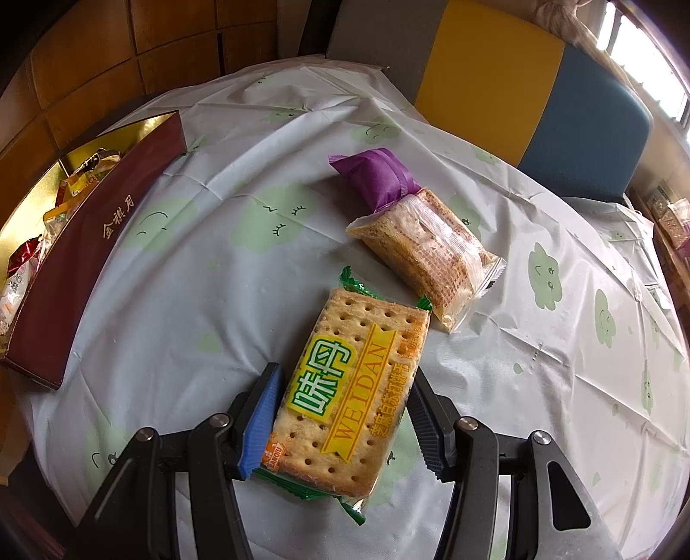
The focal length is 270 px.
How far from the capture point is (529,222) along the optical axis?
0.653 feet

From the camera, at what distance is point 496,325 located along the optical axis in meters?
0.143

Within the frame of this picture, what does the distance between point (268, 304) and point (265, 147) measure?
0.536 feet

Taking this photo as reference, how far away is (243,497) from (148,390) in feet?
0.231

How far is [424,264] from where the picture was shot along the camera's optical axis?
0.135 metres

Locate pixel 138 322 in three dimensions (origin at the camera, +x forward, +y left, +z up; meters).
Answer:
(0.120, 0.119, -0.012)

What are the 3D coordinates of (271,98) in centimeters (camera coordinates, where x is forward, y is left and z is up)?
(28.6, 10.2, 29.0)

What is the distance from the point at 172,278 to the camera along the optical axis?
0.443 feet

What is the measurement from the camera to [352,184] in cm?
17.5

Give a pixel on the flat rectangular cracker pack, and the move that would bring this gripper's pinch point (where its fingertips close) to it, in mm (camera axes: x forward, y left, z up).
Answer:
(352, 396), offset (-33, -2, 0)

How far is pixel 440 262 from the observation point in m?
0.137

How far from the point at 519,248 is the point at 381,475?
0.194 m

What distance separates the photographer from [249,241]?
15.3 cm

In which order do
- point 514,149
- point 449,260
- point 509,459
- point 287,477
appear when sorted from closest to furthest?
point 509,459 → point 287,477 → point 449,260 → point 514,149

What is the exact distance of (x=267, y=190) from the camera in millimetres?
177

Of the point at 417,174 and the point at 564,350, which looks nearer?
the point at 564,350

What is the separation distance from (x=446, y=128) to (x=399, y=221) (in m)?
0.741

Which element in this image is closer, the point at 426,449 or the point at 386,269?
the point at 426,449
